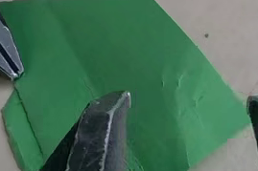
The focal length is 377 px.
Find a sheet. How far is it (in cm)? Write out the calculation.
Pixel: (190, 106)
Edges: (16, 161), (172, 20)
Apparent size = √((172 − 16)² + (161 − 20)²) = 210 px
True size ≈ 9.6 cm
Distance = focal length × true size / apparent size = 377 × 9.6 / 210 = 17.2 cm
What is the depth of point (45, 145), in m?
0.156
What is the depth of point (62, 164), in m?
0.067
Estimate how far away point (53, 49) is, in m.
0.187
